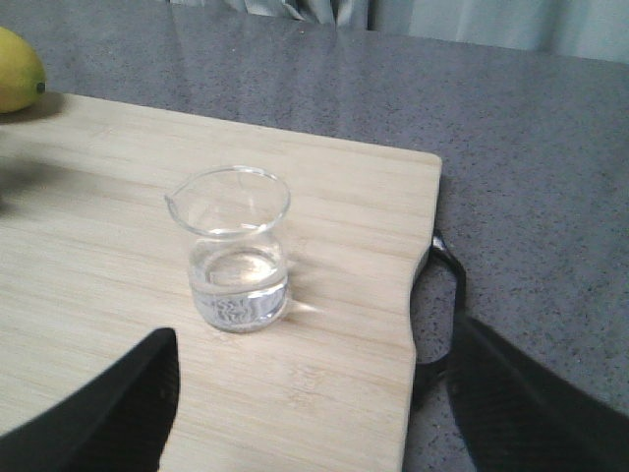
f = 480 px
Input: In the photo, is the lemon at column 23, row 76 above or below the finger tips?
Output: Above
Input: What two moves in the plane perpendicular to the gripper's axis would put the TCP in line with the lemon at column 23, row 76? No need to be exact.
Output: Left: 21cm, up: 5cm
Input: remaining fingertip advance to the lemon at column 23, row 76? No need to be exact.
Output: 27cm
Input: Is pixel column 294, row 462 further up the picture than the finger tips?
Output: No
